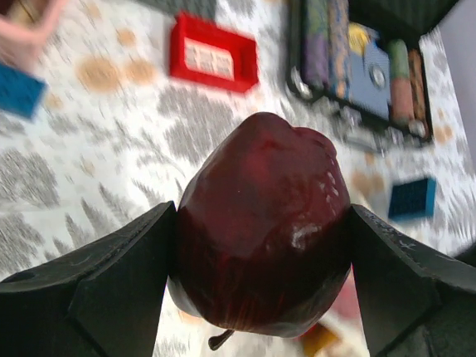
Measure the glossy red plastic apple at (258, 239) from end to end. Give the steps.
Actual size: about 7.8 cm
Opposite edges: (256, 114), (260, 333)
Size in the image = sqrt((260 - 256)^2 + (333 - 114)^2) = 219 px
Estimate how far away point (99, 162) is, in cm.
32.4
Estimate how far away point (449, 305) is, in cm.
6.5
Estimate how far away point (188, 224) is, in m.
0.122
